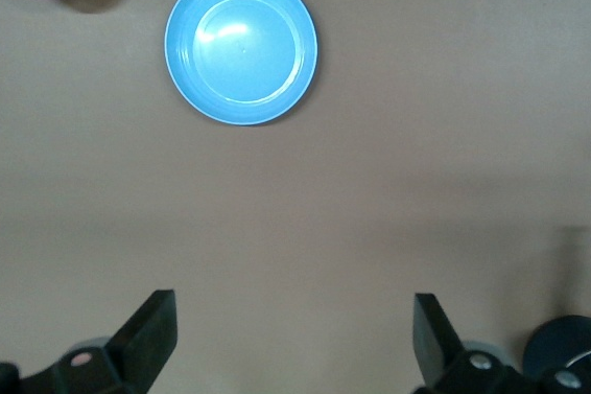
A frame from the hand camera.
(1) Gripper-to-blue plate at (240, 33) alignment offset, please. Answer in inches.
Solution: 3.9 inches left and 7.0 inches up should do it.
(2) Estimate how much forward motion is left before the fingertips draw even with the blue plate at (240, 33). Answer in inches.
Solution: The blue plate at (240, 33): 15.7 inches.
